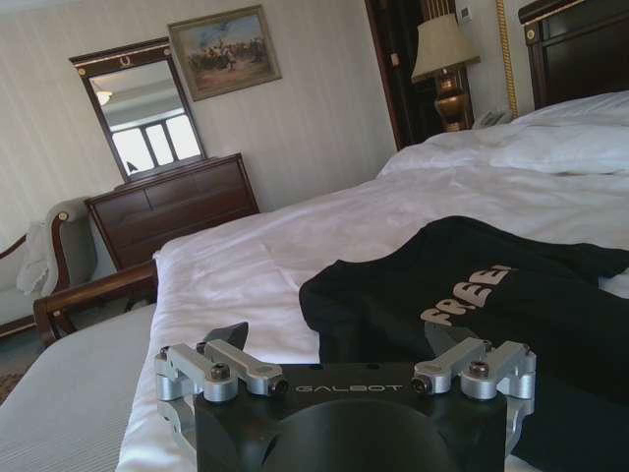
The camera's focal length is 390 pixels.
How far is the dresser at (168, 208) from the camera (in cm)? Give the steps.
Actual span: about 113.9 cm
Edge pixels: (102, 236), (247, 177)
Apparent span = sqrt((247 - 102)^2 + (236 - 177)^2) = 157 px
Distance from the camera = focal length * actual span / apparent span = 390 * 113.9 / 157 = 282.9 cm
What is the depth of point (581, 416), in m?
0.272
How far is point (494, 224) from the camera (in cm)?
78.5
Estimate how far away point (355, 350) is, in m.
0.446
